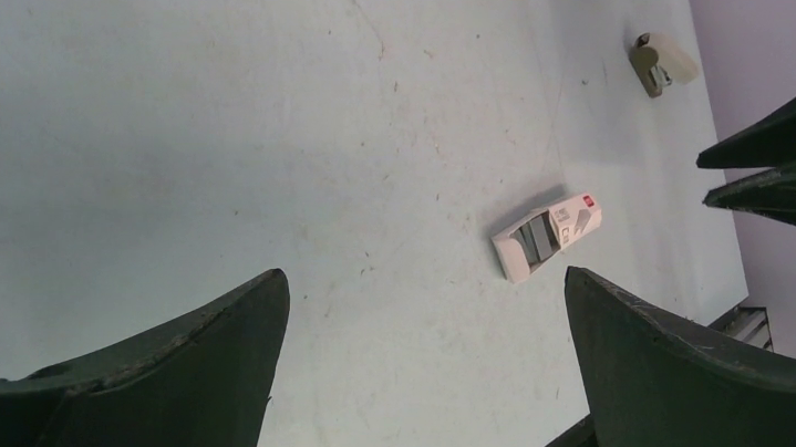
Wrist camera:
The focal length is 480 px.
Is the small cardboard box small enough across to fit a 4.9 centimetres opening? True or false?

true

